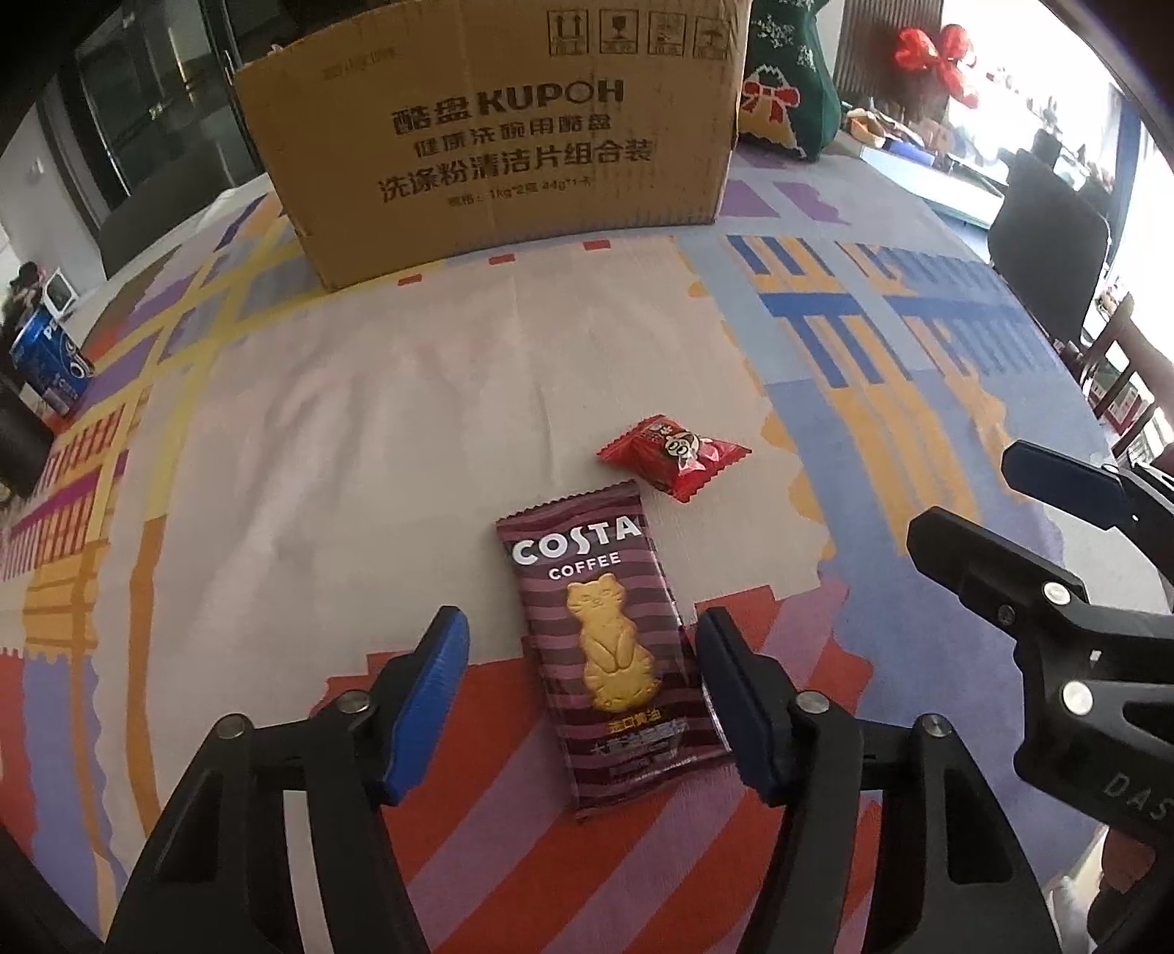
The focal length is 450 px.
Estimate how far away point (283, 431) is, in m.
0.165
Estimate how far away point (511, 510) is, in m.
0.145
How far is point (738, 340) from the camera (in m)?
0.176
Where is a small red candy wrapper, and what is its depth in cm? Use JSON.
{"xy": [673, 457], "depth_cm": 12.9}
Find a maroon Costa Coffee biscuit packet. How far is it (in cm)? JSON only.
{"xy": [613, 665], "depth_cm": 11.3}
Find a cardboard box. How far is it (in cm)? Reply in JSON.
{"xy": [507, 140], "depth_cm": 15.5}
